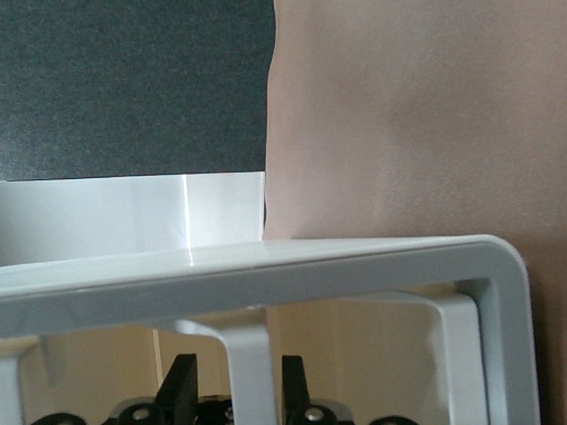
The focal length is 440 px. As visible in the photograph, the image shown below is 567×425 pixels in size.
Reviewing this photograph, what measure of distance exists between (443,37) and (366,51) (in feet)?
0.261

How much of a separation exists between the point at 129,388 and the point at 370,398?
0.119 meters

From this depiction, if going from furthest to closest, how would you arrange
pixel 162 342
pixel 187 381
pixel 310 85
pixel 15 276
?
pixel 310 85, pixel 162 342, pixel 15 276, pixel 187 381

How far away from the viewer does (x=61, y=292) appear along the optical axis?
10.7cm

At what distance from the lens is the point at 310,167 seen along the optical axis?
382 mm

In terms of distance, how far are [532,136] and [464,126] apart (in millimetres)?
35

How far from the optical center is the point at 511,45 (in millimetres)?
150

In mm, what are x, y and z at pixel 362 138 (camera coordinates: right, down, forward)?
(48, -45, 271)

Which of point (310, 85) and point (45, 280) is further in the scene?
point (310, 85)

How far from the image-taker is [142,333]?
25.3cm

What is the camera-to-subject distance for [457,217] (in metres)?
0.182

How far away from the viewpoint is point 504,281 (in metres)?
0.134

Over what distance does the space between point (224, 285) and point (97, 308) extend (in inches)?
1.29

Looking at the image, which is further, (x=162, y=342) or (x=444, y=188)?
(x=162, y=342)

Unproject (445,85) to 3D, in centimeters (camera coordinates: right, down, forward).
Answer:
(6.7, -5.3, 18.6)

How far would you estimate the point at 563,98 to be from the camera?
13.1cm

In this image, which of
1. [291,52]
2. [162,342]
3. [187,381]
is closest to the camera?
[187,381]

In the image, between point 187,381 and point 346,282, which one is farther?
point 187,381

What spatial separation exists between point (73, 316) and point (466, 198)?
146 millimetres

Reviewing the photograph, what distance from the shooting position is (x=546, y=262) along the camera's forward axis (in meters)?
0.138

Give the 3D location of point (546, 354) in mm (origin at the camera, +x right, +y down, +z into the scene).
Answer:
(83, 45, 139)

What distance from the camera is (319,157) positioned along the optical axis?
0.356 metres

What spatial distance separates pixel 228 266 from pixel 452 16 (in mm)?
140
